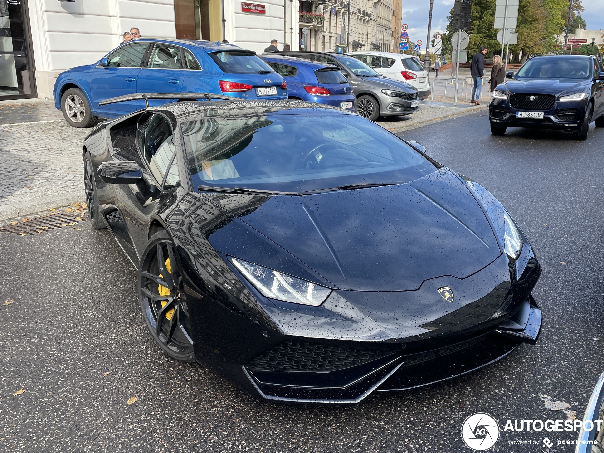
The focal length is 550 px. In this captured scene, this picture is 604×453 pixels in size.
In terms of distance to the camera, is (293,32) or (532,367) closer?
(532,367)

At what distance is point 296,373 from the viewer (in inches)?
87.2

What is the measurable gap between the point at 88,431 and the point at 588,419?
191cm

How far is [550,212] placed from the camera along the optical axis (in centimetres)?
566

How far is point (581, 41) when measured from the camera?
7588cm

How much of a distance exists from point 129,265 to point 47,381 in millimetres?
1564

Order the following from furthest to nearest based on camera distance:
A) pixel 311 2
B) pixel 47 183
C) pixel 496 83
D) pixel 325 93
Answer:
pixel 311 2, pixel 496 83, pixel 325 93, pixel 47 183

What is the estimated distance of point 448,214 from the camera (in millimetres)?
2949

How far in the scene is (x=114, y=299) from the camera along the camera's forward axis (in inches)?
142

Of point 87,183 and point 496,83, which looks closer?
point 87,183

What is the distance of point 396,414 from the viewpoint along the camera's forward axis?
239cm

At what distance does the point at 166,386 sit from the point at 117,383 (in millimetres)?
241

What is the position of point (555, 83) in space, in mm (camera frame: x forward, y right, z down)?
(10977, 5058, -2843)

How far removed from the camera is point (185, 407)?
247cm

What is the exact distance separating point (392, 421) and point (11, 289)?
2.79 meters

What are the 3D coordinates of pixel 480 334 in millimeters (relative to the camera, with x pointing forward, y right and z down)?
(2342, 759, 461)

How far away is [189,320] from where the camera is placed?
8.25ft

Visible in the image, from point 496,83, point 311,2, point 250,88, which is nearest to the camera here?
point 250,88

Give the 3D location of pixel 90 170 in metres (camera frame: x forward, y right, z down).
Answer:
(4.79, -1.83, -0.49)

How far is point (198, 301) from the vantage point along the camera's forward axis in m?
2.43

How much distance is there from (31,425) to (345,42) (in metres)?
64.5

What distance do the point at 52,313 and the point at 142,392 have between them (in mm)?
1169

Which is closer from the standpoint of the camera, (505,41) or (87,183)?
(87,183)
